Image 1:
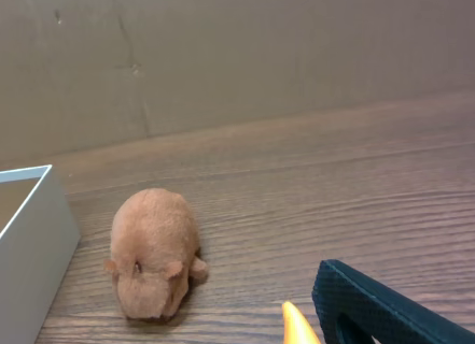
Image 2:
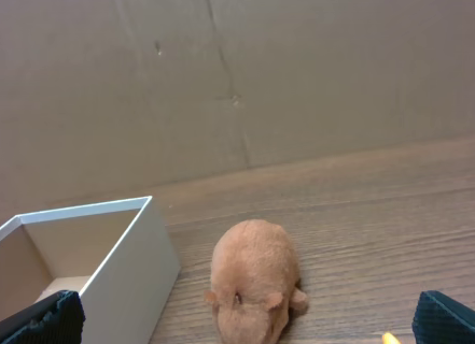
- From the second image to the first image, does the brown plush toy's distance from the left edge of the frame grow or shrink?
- Shrink.
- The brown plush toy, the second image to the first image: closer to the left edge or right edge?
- Left edge.
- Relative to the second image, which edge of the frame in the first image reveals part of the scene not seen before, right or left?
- Right.
